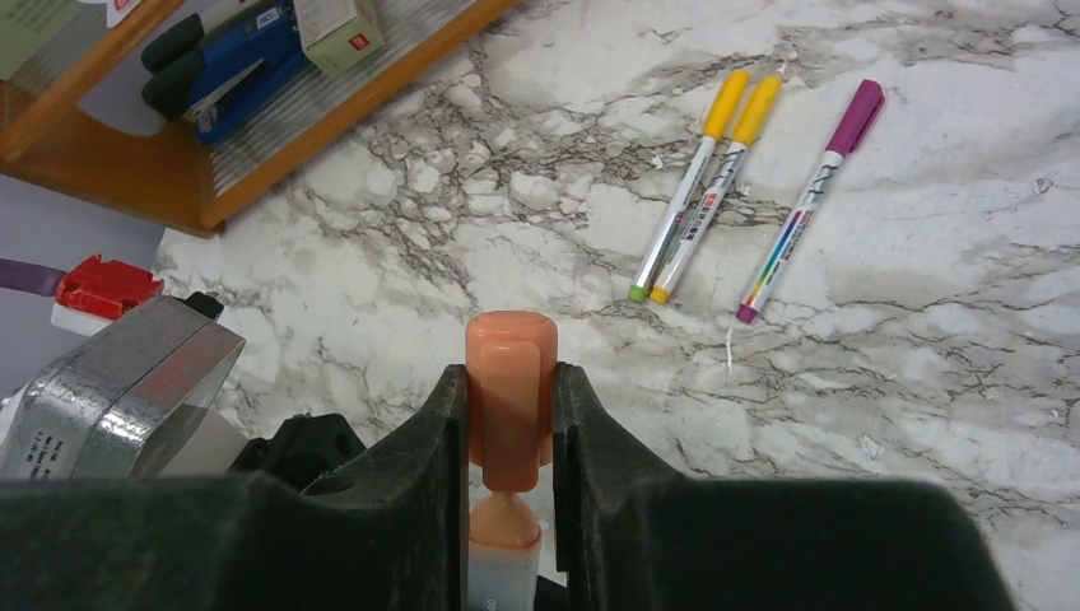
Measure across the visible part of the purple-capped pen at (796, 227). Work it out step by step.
Actual span ≈ 14.0 cm
Edge pixels: (744, 321), (877, 84)
Span in pixels = √((877 - 744)² + (321 - 84)²) = 272 px
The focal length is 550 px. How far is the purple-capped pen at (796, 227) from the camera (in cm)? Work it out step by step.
Distance from the camera = focal length · actual span / span in pixels = 550 · 14.0 / 272 = 28.3 cm
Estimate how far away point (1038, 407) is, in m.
0.238
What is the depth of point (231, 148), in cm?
50.1
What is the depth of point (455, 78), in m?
0.416
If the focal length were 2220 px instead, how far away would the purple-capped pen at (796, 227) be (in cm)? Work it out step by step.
Distance from the camera = focal length · actual span / span in pixels = 2220 · 14.0 / 272 = 114.3 cm
